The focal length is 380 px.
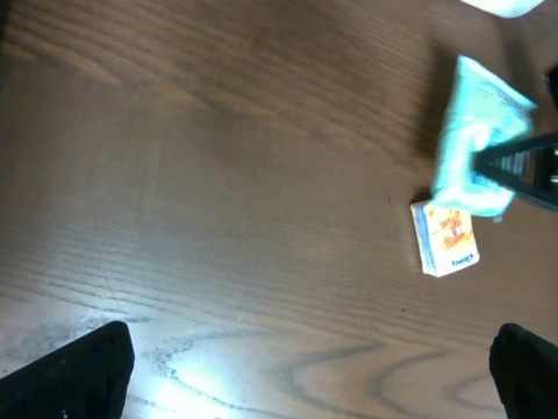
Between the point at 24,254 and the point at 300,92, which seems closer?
the point at 24,254

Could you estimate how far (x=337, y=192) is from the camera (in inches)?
14.04

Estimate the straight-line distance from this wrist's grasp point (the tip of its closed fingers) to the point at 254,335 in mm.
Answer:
264

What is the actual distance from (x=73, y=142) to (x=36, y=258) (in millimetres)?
94

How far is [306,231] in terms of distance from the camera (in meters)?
0.351

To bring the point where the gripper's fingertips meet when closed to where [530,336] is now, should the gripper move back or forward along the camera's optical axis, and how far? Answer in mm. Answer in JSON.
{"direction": "back", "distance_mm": 17}

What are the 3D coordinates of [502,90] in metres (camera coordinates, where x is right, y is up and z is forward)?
(0.195, 0.104, 0.312)

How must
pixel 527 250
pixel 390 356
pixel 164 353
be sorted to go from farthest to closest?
1. pixel 527 250
2. pixel 390 356
3. pixel 164 353

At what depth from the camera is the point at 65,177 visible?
30.6 cm

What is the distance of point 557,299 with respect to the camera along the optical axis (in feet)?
1.400

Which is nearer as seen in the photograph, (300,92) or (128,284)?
(128,284)

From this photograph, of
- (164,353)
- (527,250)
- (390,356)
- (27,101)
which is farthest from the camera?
(527,250)

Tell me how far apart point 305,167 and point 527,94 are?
0.913 ft

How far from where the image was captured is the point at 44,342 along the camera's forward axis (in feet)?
1.007

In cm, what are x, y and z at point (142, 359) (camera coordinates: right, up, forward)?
(-11.3, -12.5, 32.4)

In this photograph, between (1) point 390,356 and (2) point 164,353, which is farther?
(1) point 390,356

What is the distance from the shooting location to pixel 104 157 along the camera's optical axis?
0.311 m

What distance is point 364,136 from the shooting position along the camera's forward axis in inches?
14.19

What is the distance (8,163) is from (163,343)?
18.3cm

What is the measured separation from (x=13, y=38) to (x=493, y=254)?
0.482 metres

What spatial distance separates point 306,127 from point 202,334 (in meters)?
0.206

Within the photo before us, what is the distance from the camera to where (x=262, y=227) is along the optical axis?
0.342 metres

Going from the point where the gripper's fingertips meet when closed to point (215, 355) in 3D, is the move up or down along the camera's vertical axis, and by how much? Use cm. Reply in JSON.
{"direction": "down", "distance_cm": 9.5}

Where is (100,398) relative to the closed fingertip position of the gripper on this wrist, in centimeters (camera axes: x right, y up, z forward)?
(-4.7, -0.8, -0.8)

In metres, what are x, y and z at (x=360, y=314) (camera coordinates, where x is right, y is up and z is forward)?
(0.081, -0.104, 0.367)

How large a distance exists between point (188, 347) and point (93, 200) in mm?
145

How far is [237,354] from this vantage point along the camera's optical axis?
1.122 feet
